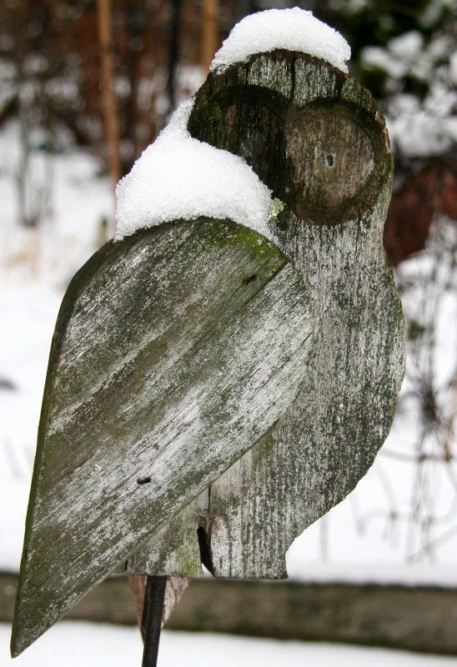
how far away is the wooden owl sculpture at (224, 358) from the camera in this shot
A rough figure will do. 0.41 meters.
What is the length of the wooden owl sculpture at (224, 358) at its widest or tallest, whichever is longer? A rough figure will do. 0.29 meters.
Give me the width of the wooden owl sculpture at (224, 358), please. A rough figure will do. 0.15 meters.
